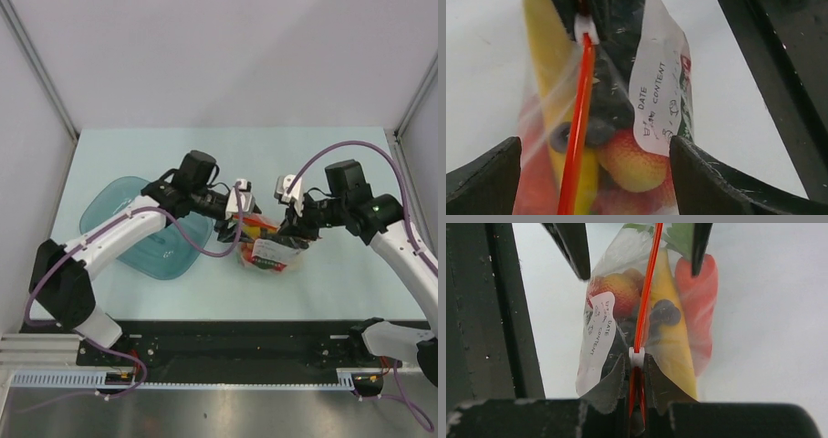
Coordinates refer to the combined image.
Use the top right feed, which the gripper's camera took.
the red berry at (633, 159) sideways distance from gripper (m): right 0.022
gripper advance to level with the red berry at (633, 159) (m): 0.010
